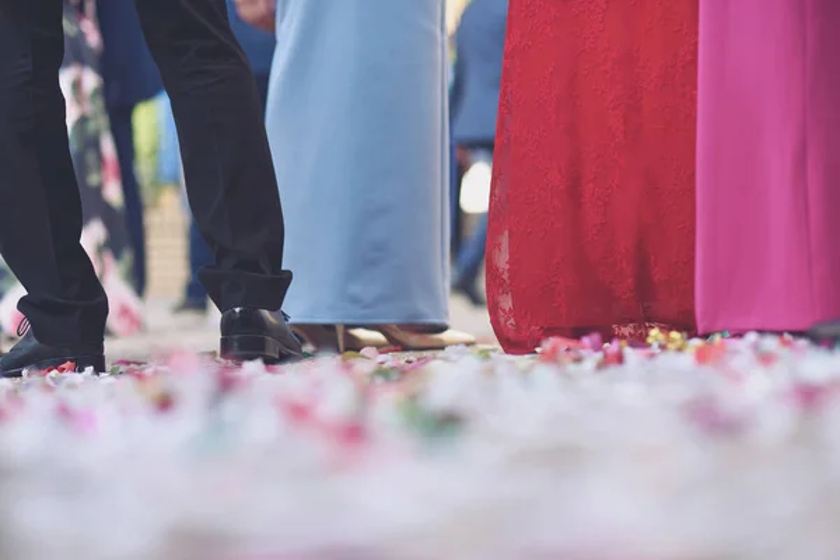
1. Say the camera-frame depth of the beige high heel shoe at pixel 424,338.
Approximately 144.7in
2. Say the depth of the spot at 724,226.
Approximately 122.3in
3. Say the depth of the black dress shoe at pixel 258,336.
Approximately 117.2in
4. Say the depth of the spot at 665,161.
Approximately 128.2in
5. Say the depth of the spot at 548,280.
Approximately 129.1in
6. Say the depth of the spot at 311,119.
Approximately 140.8in
